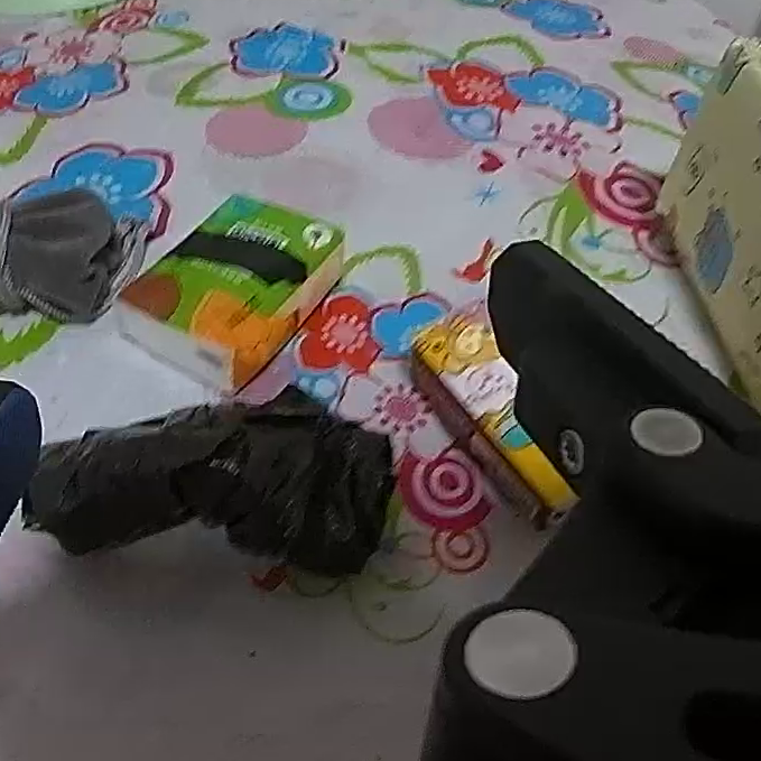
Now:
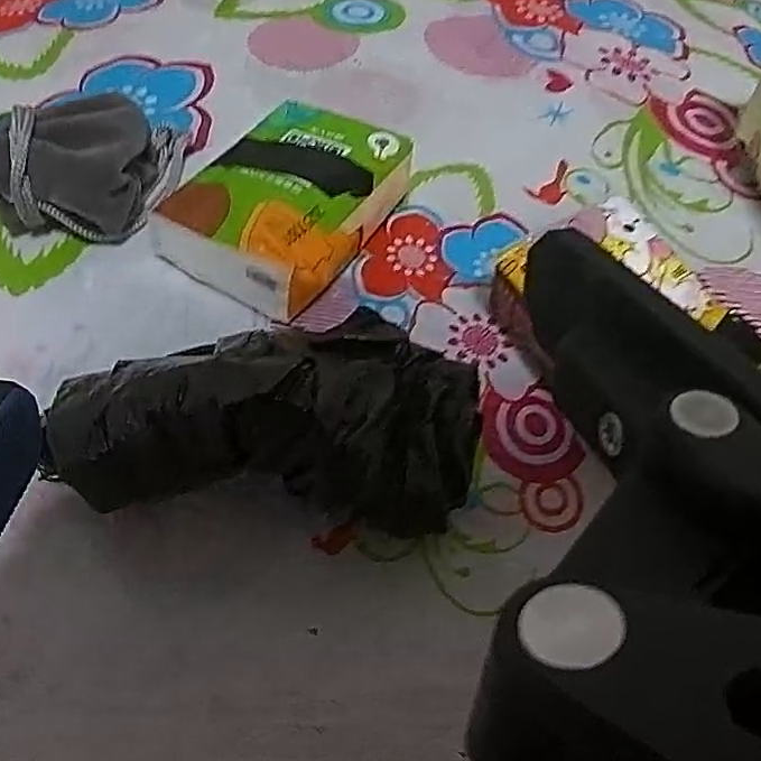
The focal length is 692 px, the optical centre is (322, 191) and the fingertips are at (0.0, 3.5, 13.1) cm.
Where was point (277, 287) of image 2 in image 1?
[222, 365]
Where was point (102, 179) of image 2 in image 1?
[72, 270]
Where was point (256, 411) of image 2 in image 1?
[197, 474]
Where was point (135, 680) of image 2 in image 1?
[103, 696]
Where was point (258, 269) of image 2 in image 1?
[206, 349]
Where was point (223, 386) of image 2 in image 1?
[170, 454]
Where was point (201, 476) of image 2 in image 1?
[156, 525]
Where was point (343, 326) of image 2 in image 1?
[275, 401]
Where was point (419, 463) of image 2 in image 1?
[336, 518]
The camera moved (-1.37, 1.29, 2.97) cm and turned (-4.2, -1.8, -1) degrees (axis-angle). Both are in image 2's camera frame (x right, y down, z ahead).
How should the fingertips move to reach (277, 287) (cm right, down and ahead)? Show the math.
In image 1: (222, 365)
Lens distortion: too large to triangulate
Depth ≈ 19.0 cm
Right of the camera = (x - centre x) · depth / focal length = (277 - 322) · 19.0 / 692 = -1.2 cm
Down from the camera = (y - centre y) · depth / focal length = (287 - 191) · 19.0 / 692 = 2.6 cm
From the fingertips = (right, down, depth) - fingertips = (-1.2, 2.6, 19.0) - (0.0, 3.5, 13.1) = (-1.2, -0.9, 5.9) cm
Between the fingers? no
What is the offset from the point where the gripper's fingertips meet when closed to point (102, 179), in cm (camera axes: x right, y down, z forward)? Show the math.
In image 1: (72, 270)
Lens distortion: too large to triangulate
Depth ≈ 20.6 cm
Right of the camera ≈ -6.8 cm
Down from the camera ≈ -0.4 cm
From the fingertips = (right, down, depth) - fingertips = (-6.8, -0.4, 20.6) - (0.0, 3.5, 13.1) = (-6.8, -3.9, 7.5) cm
Between the fingers? no
